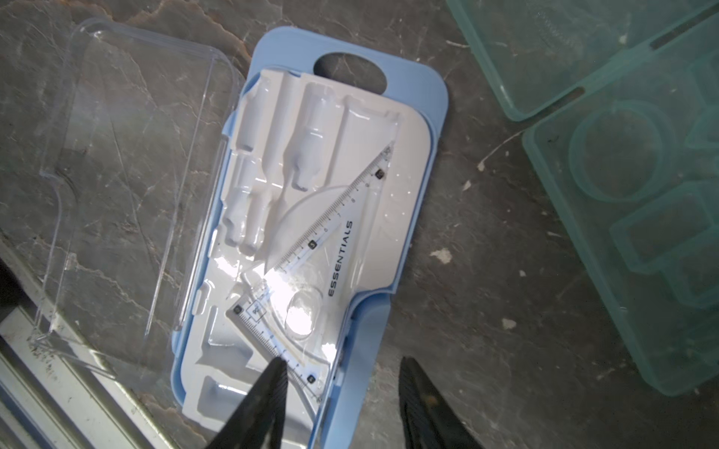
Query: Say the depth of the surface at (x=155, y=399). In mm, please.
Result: Around 151mm.
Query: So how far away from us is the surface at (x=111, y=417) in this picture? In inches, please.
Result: 6.0in from the camera.
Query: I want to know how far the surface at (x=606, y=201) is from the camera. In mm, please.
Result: 137mm from the camera.
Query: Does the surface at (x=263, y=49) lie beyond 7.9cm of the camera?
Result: yes
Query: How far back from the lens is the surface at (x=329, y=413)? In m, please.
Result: Close to 0.129m.
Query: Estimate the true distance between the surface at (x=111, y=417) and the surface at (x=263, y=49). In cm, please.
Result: Around 21.8cm, point to point.
